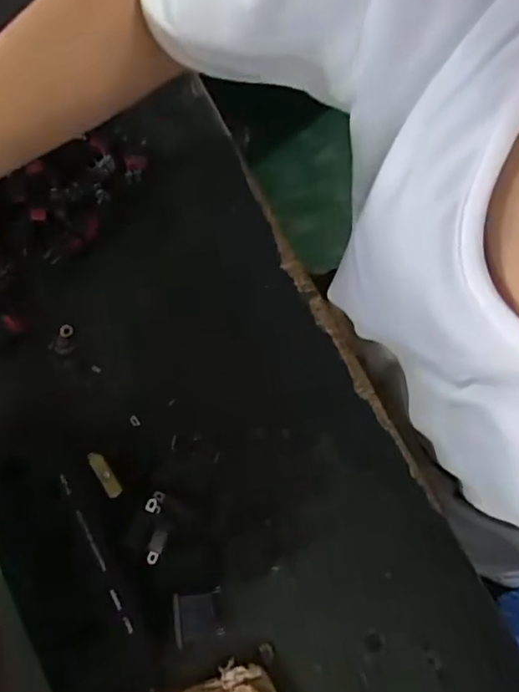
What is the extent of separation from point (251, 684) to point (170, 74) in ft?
1.200

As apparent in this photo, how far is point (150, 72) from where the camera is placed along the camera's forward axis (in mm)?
342

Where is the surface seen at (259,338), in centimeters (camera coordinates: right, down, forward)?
(0.0, -0.3, 38.4)

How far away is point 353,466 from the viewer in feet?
1.204

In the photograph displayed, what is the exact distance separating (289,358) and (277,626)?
0.555 ft

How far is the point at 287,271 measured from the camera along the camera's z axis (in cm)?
38.8

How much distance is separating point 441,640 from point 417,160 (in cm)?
26.2

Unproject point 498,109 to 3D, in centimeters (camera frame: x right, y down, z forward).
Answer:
(8.4, -8.3, 21.5)

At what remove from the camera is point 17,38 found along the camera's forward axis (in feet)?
0.937

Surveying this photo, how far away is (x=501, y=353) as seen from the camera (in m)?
0.235

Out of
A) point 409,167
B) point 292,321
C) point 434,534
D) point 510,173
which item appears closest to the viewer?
point 510,173

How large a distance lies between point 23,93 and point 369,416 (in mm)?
272

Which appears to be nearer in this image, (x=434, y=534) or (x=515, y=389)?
(x=515, y=389)

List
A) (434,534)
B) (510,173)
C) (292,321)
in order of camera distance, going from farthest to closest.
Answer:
(292,321) > (434,534) > (510,173)

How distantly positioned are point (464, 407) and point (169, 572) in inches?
7.27

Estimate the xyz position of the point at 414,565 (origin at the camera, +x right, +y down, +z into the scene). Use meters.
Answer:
(0.093, 0.133, 0.340)

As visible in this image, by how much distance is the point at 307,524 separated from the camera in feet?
1.141

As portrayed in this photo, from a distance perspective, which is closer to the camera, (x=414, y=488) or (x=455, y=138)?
(x=455, y=138)

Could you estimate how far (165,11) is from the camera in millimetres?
305

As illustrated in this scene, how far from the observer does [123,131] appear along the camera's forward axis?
1.304 ft

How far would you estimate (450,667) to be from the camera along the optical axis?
0.319 meters

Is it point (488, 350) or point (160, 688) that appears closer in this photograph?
point (488, 350)

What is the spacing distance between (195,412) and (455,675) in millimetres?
217
